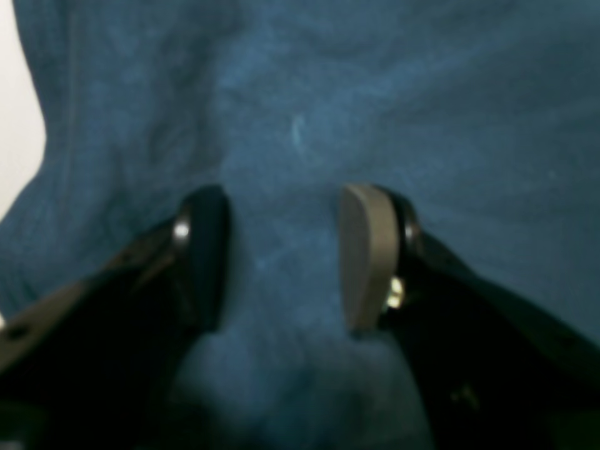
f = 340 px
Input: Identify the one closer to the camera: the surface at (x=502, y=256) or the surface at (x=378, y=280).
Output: surface at (x=378, y=280)
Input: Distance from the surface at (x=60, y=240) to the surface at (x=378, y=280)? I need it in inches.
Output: 4
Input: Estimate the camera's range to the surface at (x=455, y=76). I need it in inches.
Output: 4
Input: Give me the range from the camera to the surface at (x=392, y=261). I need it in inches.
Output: 3
